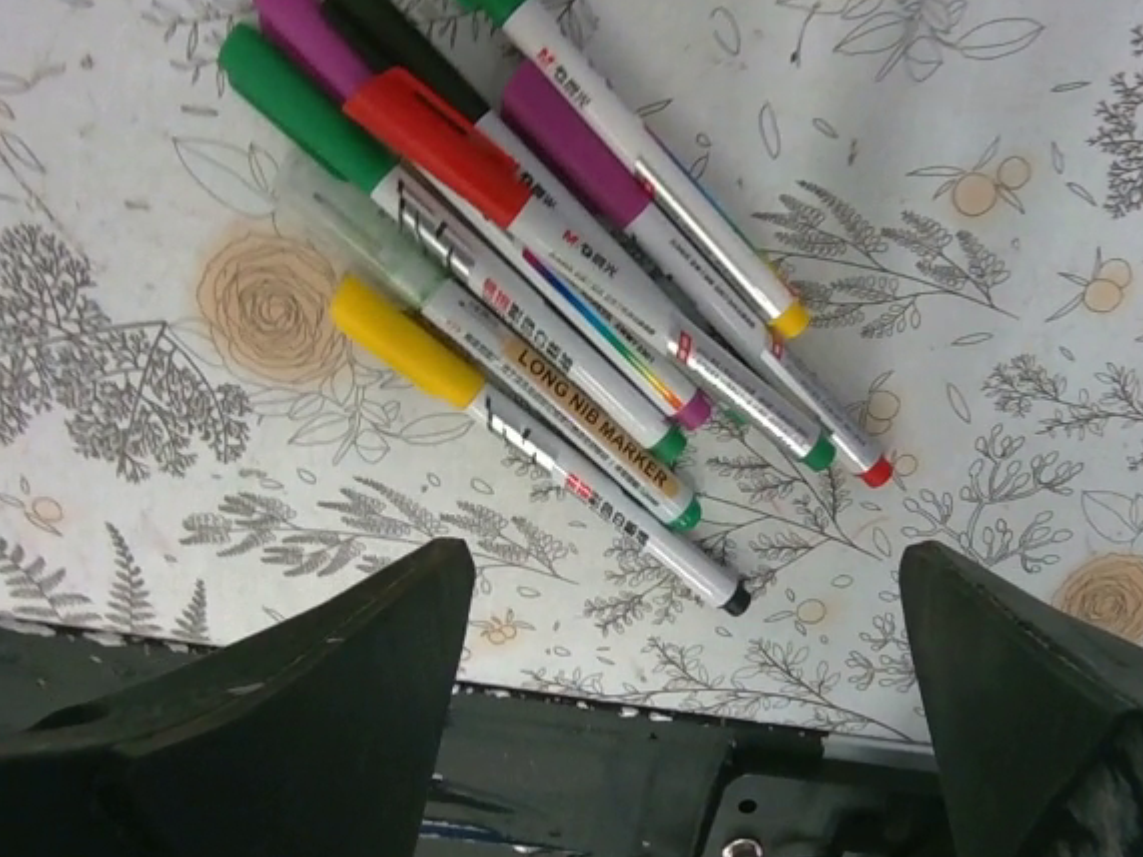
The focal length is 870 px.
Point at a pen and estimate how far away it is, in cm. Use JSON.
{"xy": [377, 327], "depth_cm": 21.2}
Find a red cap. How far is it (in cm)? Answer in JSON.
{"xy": [395, 107], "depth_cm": 18.3}
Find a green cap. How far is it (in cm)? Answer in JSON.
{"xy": [265, 79], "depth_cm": 18.7}
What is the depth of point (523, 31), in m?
0.190
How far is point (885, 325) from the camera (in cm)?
23.3
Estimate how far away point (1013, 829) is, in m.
0.098
